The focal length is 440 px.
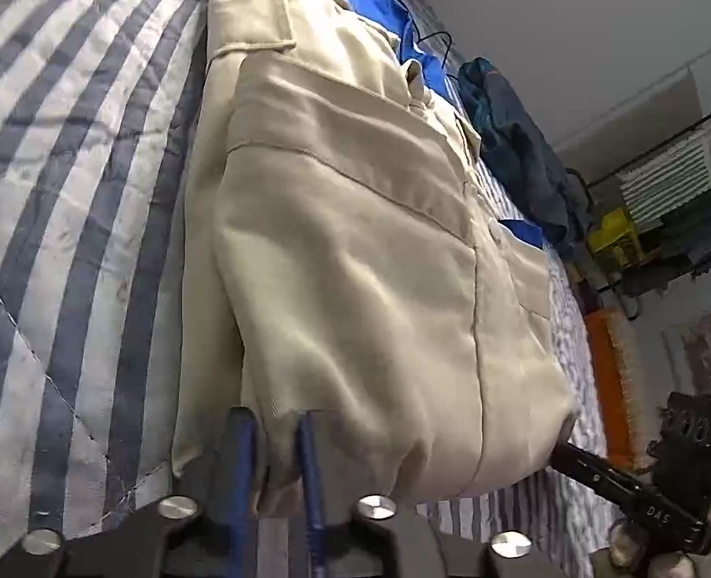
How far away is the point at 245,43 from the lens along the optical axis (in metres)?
0.180

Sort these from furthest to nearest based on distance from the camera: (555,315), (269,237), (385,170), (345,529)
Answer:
1. (555,315)
2. (385,170)
3. (269,237)
4. (345,529)

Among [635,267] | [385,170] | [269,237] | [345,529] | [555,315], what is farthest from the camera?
[635,267]

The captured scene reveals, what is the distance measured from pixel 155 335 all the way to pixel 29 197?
0.062 metres

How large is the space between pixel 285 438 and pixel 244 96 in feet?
0.392

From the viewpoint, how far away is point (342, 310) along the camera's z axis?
13.2cm

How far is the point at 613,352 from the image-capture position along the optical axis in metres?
1.717

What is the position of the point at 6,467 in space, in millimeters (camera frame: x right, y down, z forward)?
(-86, 46, 79)

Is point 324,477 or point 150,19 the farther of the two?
point 150,19

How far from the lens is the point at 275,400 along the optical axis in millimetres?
110

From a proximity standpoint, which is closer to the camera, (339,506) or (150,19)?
(339,506)

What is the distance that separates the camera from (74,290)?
4.42 inches

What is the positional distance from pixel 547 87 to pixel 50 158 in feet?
7.325

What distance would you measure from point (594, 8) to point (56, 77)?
212.0 centimetres

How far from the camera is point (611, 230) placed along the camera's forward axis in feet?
7.233

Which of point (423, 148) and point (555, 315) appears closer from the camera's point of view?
point (423, 148)

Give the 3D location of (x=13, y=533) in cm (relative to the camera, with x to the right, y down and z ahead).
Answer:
(-8.3, 6.2, 7.3)

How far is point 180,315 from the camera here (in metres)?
0.136

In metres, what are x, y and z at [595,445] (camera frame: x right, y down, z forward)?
(0.325, 0.195, 0.496)

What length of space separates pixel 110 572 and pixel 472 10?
195.1cm

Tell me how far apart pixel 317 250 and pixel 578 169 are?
2628 millimetres

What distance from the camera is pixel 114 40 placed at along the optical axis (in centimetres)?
16.2

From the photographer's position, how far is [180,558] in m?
0.059
